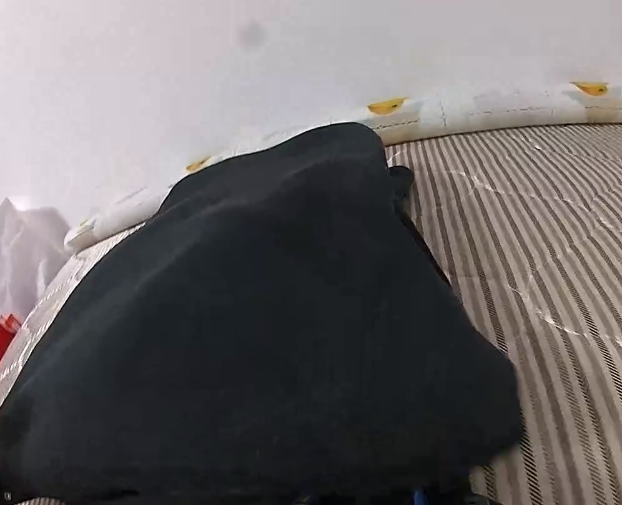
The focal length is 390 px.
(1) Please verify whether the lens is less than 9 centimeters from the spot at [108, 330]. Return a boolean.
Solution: False
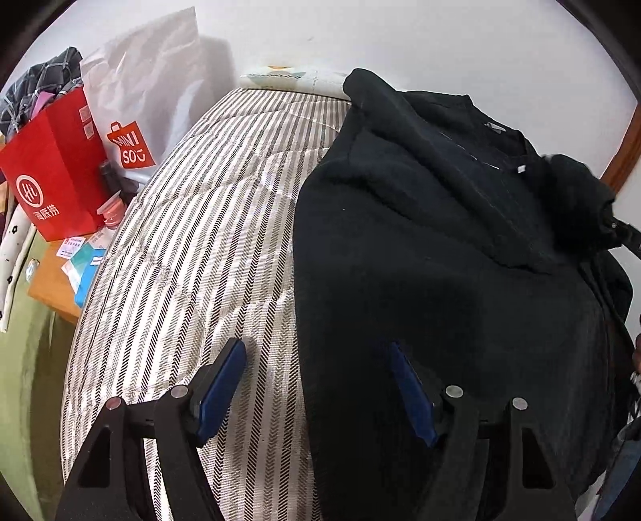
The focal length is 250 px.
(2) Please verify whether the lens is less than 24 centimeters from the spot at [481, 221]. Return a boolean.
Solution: True
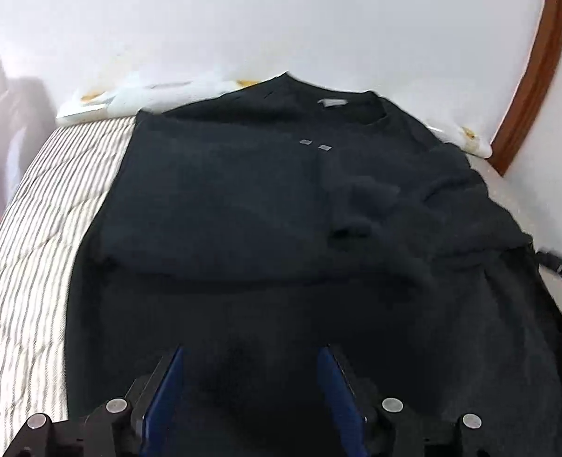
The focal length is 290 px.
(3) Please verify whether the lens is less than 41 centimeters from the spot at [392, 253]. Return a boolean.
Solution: True
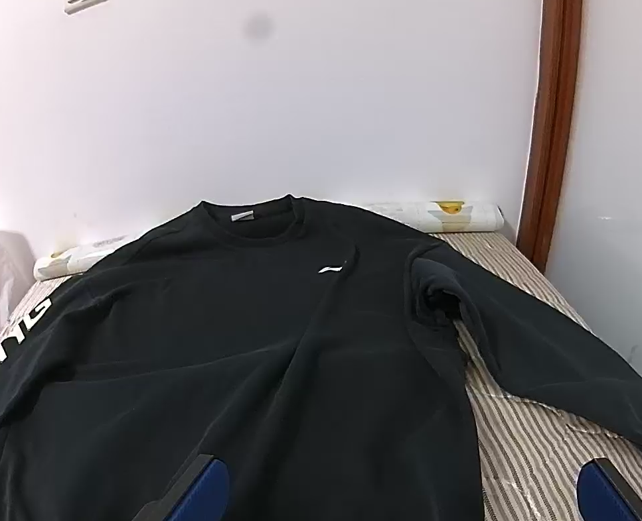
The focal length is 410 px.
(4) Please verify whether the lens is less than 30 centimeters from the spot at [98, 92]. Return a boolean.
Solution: False
